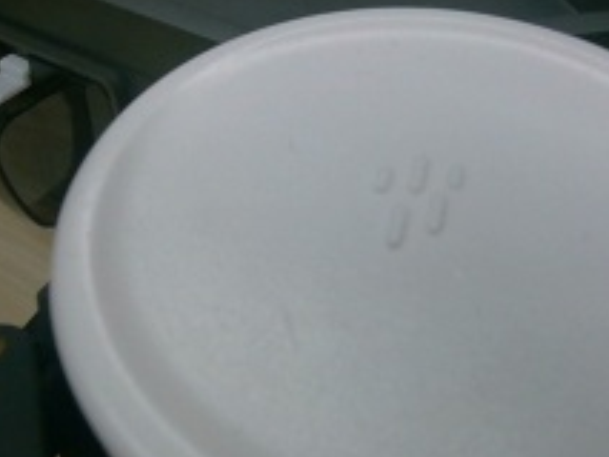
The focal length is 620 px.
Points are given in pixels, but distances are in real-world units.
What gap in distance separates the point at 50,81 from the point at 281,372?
0.511 ft

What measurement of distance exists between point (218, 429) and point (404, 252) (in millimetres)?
29

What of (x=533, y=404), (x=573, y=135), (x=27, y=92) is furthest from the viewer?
(x=27, y=92)

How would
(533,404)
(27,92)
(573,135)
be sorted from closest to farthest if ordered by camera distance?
1. (533,404)
2. (573,135)
3. (27,92)

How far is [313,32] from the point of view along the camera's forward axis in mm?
97

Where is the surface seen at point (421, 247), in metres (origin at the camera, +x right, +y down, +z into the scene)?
(0.014, 0.002, 0.075)

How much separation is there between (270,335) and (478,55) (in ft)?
0.176

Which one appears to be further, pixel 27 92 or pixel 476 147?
pixel 27 92

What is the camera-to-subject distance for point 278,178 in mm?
82

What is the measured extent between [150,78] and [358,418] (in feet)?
0.425

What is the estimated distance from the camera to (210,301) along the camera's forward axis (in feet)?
0.235

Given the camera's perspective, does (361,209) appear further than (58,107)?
No

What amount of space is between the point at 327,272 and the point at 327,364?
0.038ft

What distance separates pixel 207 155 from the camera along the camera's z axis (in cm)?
8.5

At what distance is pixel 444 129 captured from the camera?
0.086m

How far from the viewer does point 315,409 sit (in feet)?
0.207

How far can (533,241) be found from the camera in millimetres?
74

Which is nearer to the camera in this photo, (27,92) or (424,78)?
(424,78)

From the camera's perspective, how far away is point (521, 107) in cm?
8.7

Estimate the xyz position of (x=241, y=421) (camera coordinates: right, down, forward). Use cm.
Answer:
(-0.6, 1.9, 6.3)

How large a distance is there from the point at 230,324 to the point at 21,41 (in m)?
0.156

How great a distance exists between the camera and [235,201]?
0.264ft

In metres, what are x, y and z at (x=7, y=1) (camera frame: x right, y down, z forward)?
(-0.088, -0.068, 0.182)
